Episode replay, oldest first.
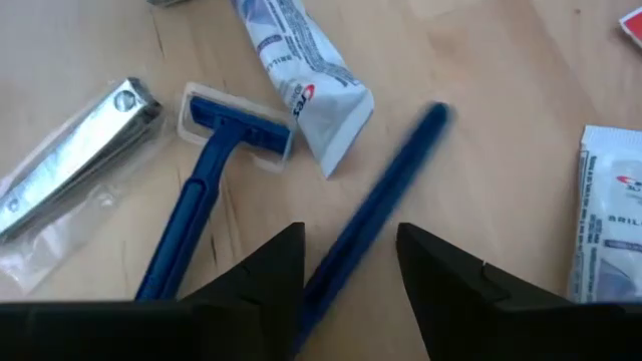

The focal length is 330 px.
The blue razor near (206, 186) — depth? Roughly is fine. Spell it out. Ten centimetres
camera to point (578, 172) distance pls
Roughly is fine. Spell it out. Twelve centimetres
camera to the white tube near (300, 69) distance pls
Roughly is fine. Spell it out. Eleven centimetres
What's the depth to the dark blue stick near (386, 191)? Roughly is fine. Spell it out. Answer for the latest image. Twelve centimetres
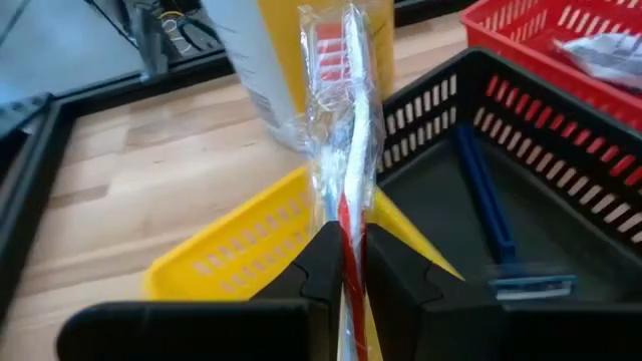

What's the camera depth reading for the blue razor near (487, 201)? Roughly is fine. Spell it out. Nineteen centimetres
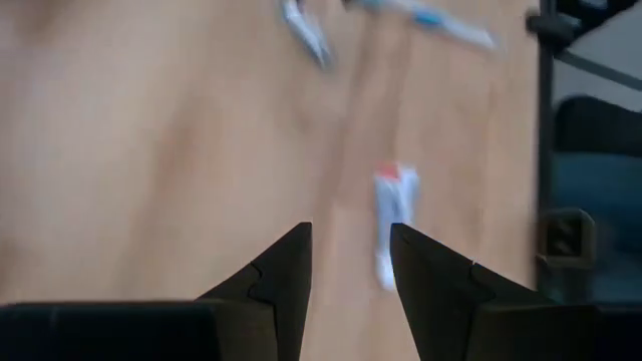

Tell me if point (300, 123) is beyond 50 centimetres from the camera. No
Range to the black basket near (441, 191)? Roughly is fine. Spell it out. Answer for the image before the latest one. Twenty centimetres
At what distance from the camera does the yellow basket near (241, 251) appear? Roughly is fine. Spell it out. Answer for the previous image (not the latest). Seventeen centimetres
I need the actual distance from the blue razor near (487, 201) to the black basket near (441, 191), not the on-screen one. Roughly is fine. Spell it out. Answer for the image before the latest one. Three centimetres
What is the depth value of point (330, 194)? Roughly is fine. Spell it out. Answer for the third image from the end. Twelve centimetres
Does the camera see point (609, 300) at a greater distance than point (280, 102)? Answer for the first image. No
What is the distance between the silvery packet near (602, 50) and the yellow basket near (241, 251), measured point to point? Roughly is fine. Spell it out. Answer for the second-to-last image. Twenty-six centimetres
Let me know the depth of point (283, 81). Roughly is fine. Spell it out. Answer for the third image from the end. Eleven centimetres
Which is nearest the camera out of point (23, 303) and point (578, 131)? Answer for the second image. Point (578, 131)
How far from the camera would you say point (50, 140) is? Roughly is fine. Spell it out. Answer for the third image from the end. Thirteen centimetres
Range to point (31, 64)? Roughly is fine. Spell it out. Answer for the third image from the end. Fourteen centimetres
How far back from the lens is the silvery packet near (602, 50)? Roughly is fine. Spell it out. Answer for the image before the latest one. Twenty-one centimetres
